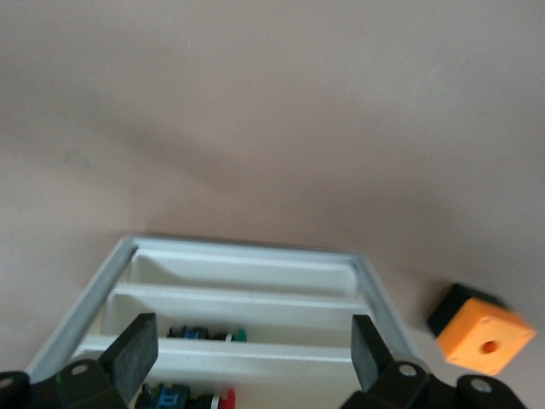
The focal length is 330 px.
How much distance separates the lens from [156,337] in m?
0.151

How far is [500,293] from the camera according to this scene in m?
0.431

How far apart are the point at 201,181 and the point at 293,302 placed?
0.533 feet

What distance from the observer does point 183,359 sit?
0.829ft

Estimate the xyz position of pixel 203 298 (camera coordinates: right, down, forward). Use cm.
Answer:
(-6.8, 8.6, 31.3)

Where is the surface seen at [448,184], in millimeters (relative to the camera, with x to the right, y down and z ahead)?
(194, -26, 368)

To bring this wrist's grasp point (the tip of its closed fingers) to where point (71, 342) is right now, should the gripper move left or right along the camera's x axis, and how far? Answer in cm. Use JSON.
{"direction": "left", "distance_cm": 14.1}

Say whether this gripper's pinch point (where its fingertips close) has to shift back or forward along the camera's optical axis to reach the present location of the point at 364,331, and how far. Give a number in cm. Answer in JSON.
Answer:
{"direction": "back", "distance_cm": 3.3}

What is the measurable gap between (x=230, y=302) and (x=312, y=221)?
0.442 ft

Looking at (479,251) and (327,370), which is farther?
(479,251)

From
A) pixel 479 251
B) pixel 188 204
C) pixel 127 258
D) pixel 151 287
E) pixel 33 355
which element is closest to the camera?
pixel 151 287

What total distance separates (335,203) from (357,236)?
52 mm

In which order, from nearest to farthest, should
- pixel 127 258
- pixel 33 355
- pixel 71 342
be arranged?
pixel 71 342 < pixel 127 258 < pixel 33 355

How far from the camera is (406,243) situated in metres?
0.399

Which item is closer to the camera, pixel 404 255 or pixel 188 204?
pixel 188 204

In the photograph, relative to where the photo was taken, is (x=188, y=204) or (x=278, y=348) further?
(x=188, y=204)

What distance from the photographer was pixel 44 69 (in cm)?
31.6

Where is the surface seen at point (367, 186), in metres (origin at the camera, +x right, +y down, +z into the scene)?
(0.103, -0.024, 0.368)

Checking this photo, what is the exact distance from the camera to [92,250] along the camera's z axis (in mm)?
399

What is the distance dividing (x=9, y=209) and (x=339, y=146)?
380 millimetres

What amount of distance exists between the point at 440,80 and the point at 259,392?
1.098 ft

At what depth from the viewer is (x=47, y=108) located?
0.331 metres

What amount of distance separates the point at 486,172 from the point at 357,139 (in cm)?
15.2

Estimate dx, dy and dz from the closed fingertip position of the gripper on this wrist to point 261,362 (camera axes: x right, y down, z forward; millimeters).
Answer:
(-1, 58, 92)

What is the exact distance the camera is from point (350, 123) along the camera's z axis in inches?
13.37

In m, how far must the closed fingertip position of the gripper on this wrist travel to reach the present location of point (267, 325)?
0.175

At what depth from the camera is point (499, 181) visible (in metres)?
0.367
